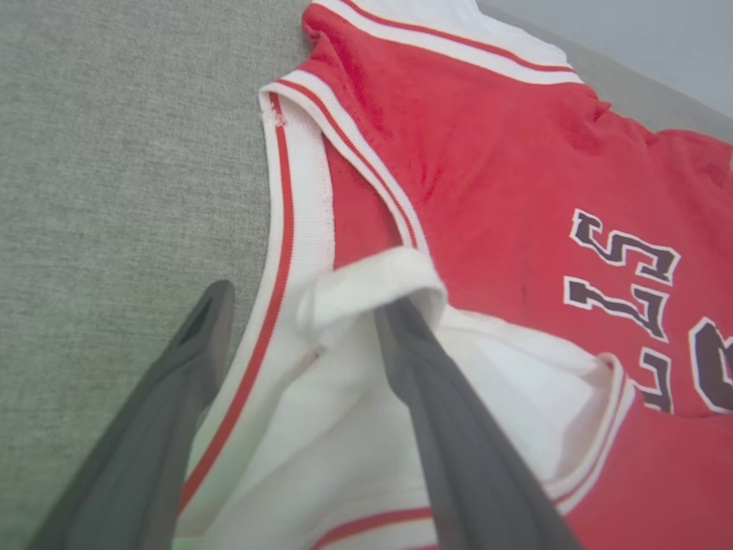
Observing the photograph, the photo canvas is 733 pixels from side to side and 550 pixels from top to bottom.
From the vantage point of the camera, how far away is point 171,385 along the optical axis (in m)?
0.068

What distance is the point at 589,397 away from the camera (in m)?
0.129

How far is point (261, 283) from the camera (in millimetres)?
120

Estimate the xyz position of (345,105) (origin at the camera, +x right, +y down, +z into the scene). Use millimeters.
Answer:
(-9, -70, 151)

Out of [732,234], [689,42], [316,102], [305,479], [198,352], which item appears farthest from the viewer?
[689,42]

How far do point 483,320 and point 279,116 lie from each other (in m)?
0.110

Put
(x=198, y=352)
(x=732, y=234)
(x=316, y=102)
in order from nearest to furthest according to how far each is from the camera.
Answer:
(x=198, y=352)
(x=316, y=102)
(x=732, y=234)

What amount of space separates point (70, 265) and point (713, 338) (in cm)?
28.4

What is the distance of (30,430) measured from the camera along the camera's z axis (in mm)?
84

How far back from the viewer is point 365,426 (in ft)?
0.346

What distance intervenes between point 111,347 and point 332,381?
0.207ft

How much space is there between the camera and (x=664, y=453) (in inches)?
5.98

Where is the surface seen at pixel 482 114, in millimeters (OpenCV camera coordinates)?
(54, -76, 180)

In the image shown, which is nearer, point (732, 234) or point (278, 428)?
point (278, 428)

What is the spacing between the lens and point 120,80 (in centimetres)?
12.6

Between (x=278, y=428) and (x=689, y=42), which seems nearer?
(x=278, y=428)

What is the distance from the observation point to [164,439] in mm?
62

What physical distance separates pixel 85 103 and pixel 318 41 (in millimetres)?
99

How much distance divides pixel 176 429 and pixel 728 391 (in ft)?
0.812

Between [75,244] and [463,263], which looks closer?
[75,244]

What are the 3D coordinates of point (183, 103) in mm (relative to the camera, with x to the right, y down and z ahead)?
(-69, -65, 133)

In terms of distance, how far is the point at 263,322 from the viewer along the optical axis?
0.114 m

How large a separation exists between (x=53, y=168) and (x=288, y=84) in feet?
0.294
